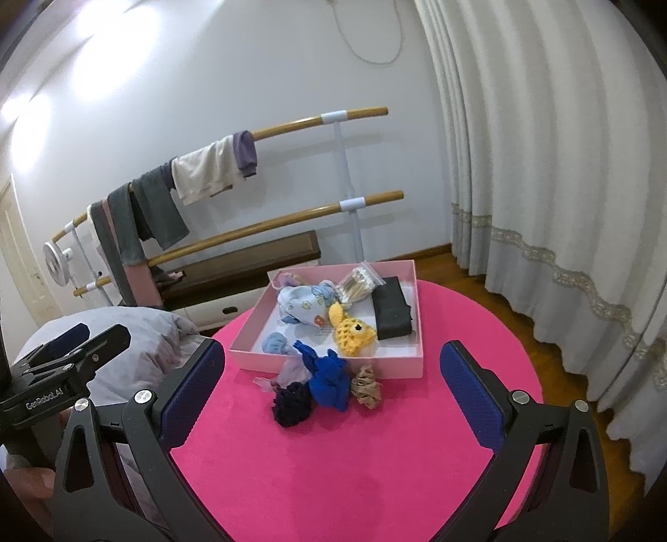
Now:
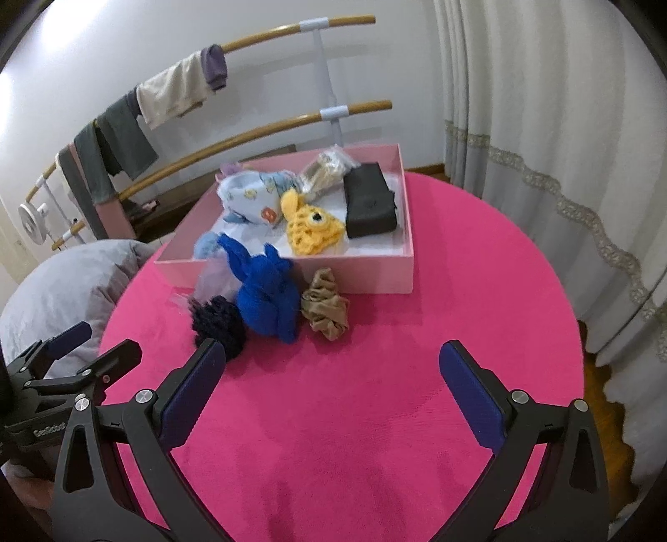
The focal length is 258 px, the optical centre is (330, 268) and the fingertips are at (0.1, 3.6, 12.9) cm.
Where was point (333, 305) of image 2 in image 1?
[373, 387]
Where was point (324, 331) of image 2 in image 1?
[367, 403]
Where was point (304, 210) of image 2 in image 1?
[348, 321]
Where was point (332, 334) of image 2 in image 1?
[372, 405]
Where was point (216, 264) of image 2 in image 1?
[293, 360]
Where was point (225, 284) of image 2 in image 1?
[301, 374]
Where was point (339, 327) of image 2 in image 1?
[376, 401]
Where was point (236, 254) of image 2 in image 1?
[310, 355]
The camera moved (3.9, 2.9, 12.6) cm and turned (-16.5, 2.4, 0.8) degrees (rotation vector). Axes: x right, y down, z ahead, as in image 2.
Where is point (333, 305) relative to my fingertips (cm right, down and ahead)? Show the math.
In image 1: (373, 387)
Lens distortion: too large to triangulate
Estimated depth ~ 20.4 cm
Right of the camera = (x - centre x) * depth / focal length = (333 - 330) * 20.4 / 258 = 0.2 cm
Down from the camera = (y - centre y) * depth / focal length = (305 - 268) * 20.4 / 258 = 2.9 cm
From the fingertips = (right, down, depth) - fingertips = (0.2, 2.9, 20.4) - (0.1, 3.6, 12.9) = (0.1, -0.7, 7.5) cm
Would the fingertips close on that exact spot? no
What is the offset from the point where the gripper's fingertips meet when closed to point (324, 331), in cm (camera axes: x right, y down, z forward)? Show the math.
In image 1: (367, 403)
Lens distortion: too large to triangulate
Estimated depth ~ 20.5 cm
Right of the camera = (x - centre x) * depth / focal length = (324 - 330) * 20.5 / 258 = -0.5 cm
Down from the camera = (y - centre y) * depth / focal length = (331 - 268) * 20.5 / 258 = 5.0 cm
From the fingertips = (right, down, depth) - fingertips = (-0.5, 5.0, 20.5) - (0.1, 3.6, 12.9) = (-0.6, 1.4, 7.6) cm
Would the fingertips close on that exact spot? no
